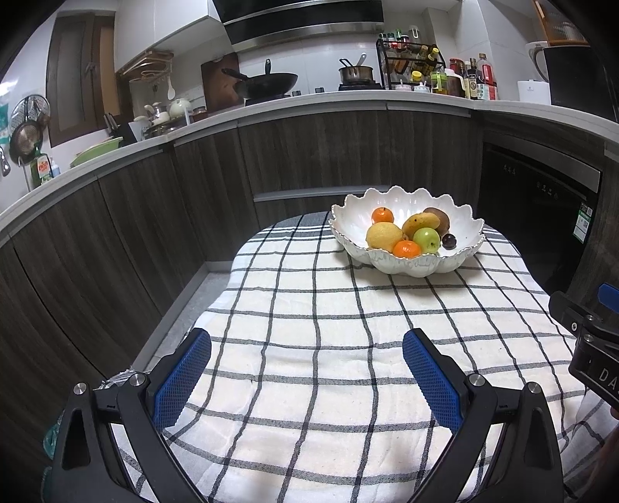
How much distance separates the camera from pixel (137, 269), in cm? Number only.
75.8
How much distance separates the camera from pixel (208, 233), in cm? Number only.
111.7
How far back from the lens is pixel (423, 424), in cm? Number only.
16.2
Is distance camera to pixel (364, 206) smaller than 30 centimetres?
no
